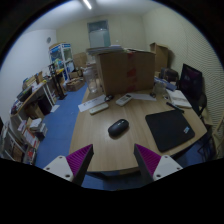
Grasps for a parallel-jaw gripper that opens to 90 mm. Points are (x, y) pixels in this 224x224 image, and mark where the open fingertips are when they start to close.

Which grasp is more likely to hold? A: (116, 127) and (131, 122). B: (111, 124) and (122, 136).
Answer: B

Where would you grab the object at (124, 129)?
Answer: [[112, 123], [123, 136]]

